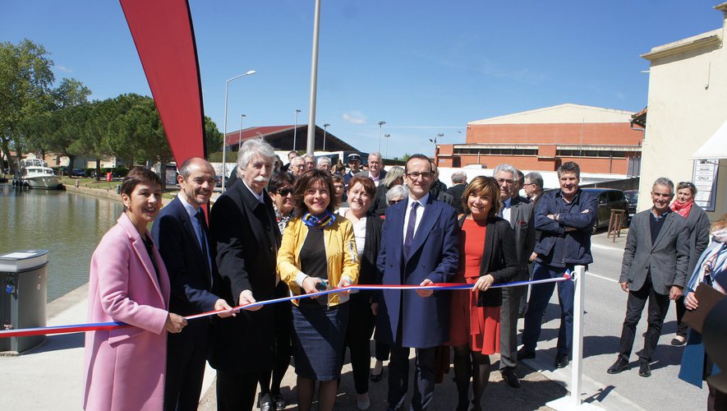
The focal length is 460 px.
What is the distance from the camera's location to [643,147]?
752 inches

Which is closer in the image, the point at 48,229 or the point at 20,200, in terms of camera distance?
the point at 48,229

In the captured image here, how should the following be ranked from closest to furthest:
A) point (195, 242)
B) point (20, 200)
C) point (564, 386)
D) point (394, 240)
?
1. point (195, 242)
2. point (394, 240)
3. point (564, 386)
4. point (20, 200)

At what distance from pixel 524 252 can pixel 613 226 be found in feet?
51.6

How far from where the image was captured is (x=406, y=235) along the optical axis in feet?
12.1

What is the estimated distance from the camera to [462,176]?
7.52 m

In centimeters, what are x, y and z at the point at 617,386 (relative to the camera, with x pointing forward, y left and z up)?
(461, -252, -180)

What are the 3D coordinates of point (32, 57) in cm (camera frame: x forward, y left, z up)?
(6600, 4718, 2101)

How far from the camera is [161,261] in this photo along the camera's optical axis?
276 centimetres

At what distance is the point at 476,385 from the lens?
3818mm

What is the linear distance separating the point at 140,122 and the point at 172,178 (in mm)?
12371

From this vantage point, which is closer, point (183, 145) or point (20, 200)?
point (183, 145)

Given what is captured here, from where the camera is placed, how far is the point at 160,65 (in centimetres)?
396

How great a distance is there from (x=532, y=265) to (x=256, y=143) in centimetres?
535

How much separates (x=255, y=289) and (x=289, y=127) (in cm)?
7737

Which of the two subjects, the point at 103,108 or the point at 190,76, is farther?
the point at 103,108

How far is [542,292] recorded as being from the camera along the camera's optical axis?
16.6ft

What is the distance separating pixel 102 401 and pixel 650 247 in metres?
5.14

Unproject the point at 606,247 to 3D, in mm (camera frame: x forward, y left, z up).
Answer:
(16156, -8483, -1447)

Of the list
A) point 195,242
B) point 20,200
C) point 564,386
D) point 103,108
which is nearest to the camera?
point 195,242

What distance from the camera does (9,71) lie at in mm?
62688

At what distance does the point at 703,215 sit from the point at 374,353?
13.0 ft

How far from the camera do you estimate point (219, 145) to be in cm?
5759
